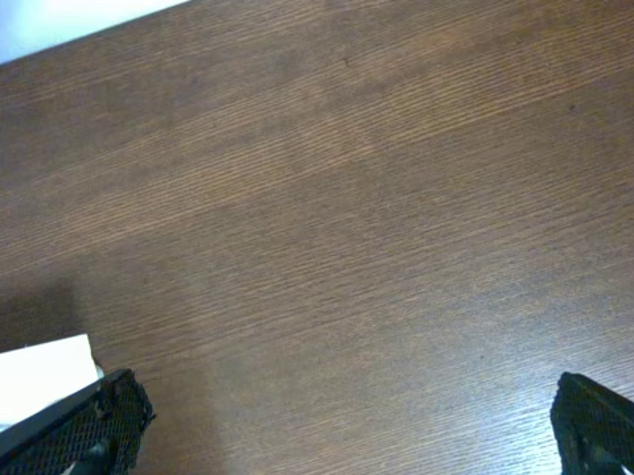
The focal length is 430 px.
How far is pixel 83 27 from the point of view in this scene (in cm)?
32.5

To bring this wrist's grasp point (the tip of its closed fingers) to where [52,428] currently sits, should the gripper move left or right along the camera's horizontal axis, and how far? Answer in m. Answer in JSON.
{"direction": "left", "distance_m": 0.048}

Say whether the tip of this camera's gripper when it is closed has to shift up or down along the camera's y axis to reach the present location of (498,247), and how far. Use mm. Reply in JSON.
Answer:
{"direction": "up", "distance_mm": 28}

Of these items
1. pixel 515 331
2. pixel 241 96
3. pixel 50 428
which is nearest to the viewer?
pixel 50 428

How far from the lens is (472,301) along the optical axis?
29.2 cm

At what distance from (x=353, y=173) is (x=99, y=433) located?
247 millimetres

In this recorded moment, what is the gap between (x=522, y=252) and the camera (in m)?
0.289

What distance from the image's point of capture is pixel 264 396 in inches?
12.18

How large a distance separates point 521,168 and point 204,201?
22.7 centimetres

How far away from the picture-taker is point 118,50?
1.073ft

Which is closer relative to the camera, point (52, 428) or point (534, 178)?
point (52, 428)

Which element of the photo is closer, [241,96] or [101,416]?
[101,416]

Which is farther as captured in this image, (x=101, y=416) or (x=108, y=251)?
(x=108, y=251)

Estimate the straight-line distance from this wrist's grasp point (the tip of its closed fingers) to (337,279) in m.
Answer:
0.210

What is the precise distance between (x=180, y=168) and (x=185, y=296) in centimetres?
9.3

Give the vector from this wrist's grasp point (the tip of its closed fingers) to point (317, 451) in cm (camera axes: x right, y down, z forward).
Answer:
(-0.5, 11.8, 21.0)

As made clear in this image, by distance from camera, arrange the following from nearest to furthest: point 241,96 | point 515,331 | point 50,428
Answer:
point 50,428
point 515,331
point 241,96

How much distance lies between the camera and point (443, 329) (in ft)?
0.967

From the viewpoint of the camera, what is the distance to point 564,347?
284 mm

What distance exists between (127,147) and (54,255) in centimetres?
9.7

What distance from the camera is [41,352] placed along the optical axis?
0.273 meters

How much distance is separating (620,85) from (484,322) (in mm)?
192

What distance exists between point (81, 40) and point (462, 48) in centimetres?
28.2

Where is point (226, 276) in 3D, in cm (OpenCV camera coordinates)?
(-6.4, 2.8, 31.4)

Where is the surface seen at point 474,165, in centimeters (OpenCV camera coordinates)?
(11.1, -5.1, 29.4)

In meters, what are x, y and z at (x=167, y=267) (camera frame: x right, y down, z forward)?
(-0.108, 0.022, 0.320)

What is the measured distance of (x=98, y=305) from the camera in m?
0.326
